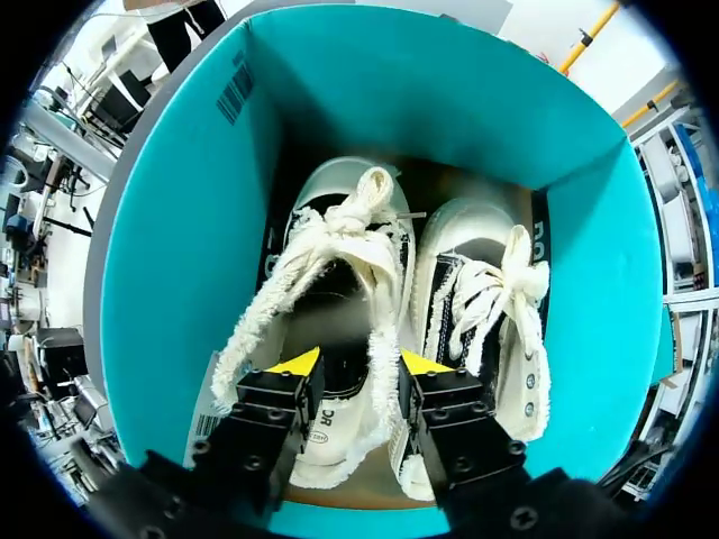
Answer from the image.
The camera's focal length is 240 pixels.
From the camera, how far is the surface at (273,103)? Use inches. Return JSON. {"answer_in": 5.4}
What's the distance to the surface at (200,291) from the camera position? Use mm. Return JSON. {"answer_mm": 96}
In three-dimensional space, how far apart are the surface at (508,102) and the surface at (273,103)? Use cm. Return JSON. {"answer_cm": 17.0}
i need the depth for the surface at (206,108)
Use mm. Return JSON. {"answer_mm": 74}
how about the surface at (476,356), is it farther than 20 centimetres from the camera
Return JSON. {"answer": false}
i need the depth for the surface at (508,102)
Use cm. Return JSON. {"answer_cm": 10.8}
